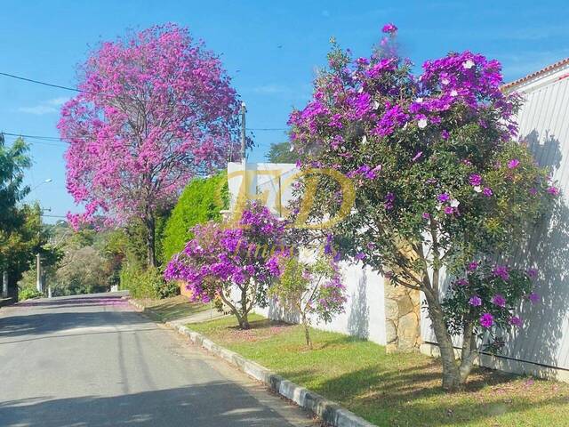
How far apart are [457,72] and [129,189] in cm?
2589

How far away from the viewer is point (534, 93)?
8.72 meters

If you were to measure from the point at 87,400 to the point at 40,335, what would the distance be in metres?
11.3

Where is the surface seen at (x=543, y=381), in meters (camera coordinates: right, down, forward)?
(3.16, 2.05, 7.96)

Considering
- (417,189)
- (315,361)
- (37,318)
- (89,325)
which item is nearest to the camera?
(417,189)

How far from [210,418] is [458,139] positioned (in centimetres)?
433

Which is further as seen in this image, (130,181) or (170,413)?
(130,181)

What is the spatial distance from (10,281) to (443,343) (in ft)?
156

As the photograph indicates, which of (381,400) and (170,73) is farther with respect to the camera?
(170,73)

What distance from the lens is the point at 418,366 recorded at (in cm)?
988

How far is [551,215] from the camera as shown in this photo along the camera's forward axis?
26.2 ft

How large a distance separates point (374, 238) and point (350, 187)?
28.0 inches

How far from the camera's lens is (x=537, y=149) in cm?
844

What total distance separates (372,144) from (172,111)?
2466 cm

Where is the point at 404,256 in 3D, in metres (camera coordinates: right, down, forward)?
(1.47, 0.53, 8.02)

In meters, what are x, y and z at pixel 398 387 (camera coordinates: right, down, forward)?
(1.50, 2.28, 8.54)

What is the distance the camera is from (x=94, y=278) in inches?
2896

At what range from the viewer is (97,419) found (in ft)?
25.4

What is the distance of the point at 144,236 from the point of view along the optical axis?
38.3 metres

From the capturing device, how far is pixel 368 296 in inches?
515

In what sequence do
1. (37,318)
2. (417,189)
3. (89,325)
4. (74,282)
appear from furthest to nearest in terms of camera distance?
(74,282) > (37,318) > (89,325) > (417,189)

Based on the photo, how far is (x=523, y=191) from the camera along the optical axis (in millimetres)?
7414

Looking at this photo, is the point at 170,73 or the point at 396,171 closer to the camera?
the point at 396,171
